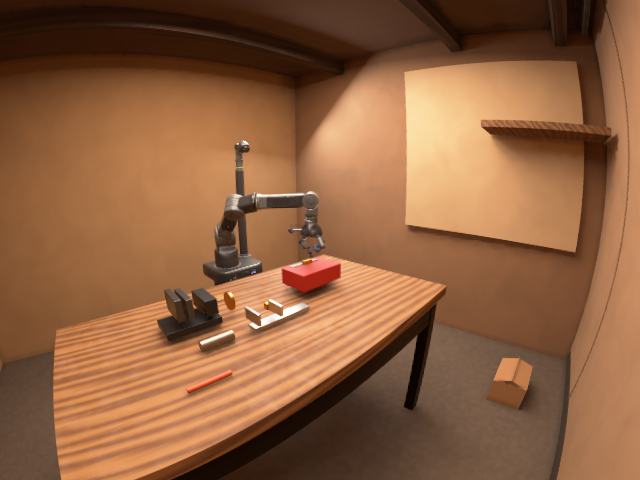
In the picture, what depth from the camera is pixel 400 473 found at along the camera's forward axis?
104.5cm

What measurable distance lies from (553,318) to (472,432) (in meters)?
1.199

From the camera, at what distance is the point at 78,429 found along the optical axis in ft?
1.348

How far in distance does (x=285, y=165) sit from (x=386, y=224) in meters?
1.450

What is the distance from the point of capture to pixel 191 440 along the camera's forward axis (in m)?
0.480

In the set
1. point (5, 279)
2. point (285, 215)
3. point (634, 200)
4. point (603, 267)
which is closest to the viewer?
point (634, 200)

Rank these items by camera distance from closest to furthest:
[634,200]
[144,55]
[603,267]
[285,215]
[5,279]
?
[634,200] < [603,267] < [5,279] < [144,55] < [285,215]

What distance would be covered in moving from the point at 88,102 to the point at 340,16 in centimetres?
218.9

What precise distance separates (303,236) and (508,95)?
6.115 feet

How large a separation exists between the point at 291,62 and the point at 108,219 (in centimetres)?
241.1

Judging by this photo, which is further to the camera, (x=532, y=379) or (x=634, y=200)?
(x=532, y=379)

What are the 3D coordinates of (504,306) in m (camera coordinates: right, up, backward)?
(1.533, -0.553, -2.015)

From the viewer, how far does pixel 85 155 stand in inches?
70.61

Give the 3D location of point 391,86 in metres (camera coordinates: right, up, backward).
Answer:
(0.672, 1.442, -2.390)

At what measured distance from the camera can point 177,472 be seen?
1.357 feet

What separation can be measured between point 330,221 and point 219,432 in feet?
9.287

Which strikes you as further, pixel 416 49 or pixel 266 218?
pixel 266 218

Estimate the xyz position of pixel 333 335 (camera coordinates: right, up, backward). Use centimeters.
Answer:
(4.6, -32.5, -94.4)

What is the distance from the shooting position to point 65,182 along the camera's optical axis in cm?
170.3

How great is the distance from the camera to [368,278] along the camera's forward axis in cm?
146.6

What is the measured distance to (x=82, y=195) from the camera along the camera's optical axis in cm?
183.8

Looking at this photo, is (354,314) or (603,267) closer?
(354,314)

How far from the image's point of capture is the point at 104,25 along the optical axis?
3.625 ft
